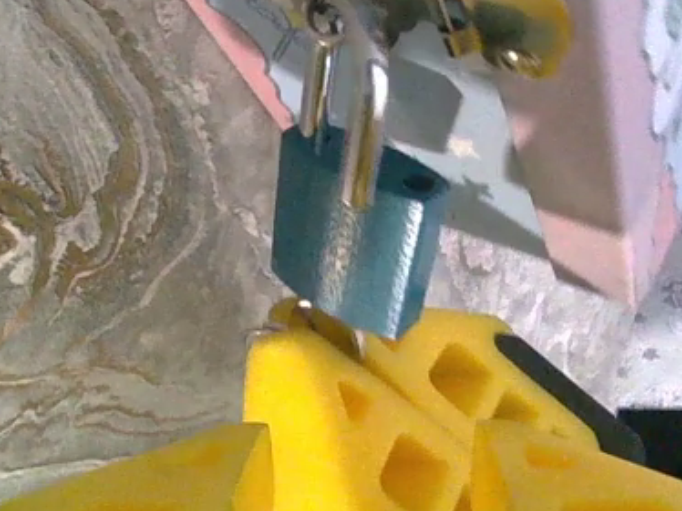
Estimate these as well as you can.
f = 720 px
How far left or right of the fingertips is the padlock in m?
Left 0.002 m
How far is the padlock in front of your fingers, counting only the direction they point?
A: 0.026 m
B: 0.015 m
B
In the wrist cam, what up/down offset separates the end effector's pointing axis from the padlock?
A: up 0.030 m
B: down 0.030 m
A
